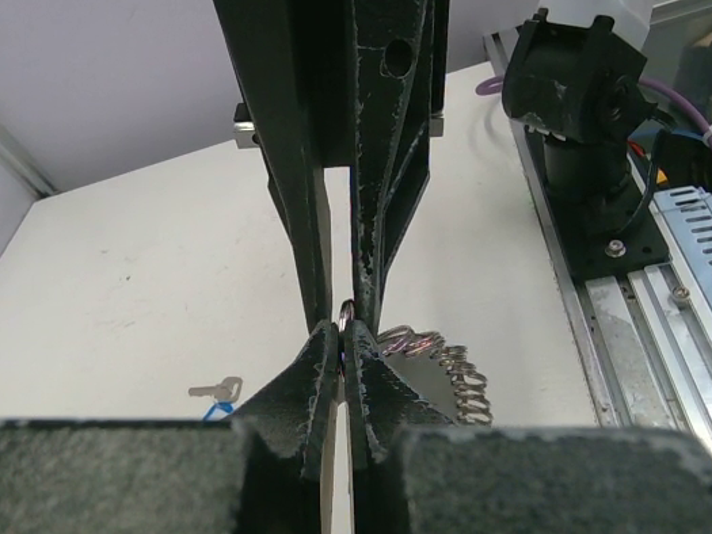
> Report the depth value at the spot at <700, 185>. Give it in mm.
435
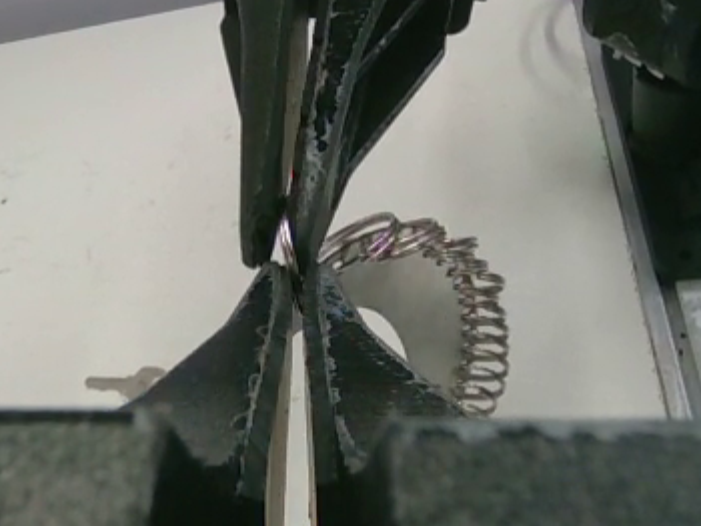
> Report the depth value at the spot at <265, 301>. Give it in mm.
122
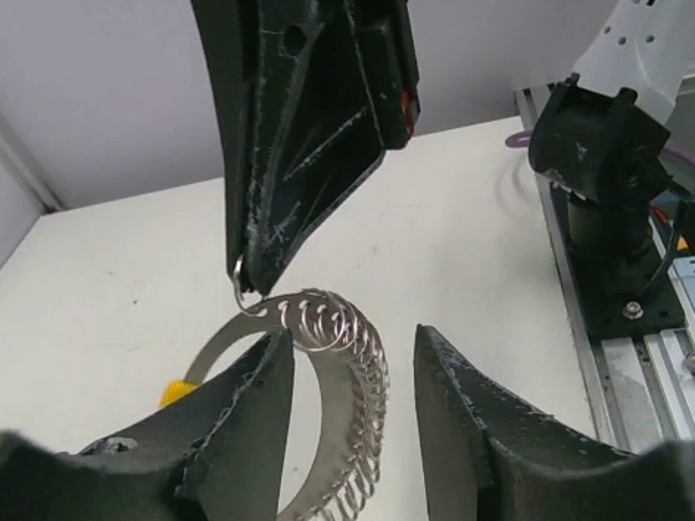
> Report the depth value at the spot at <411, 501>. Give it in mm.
386
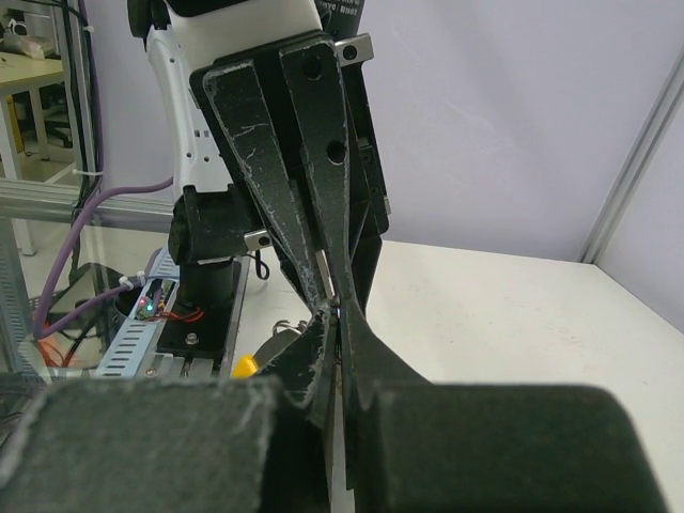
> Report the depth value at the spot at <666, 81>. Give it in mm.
752
